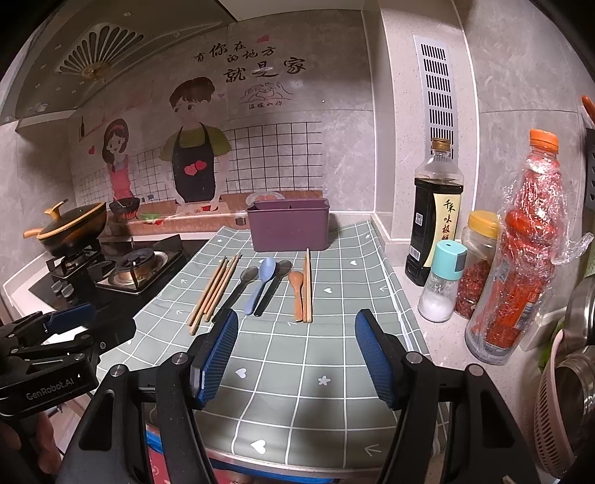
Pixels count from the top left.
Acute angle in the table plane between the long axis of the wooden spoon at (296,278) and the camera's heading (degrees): 2
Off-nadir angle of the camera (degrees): 67
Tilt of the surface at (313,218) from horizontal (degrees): 89
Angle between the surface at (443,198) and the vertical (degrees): 1
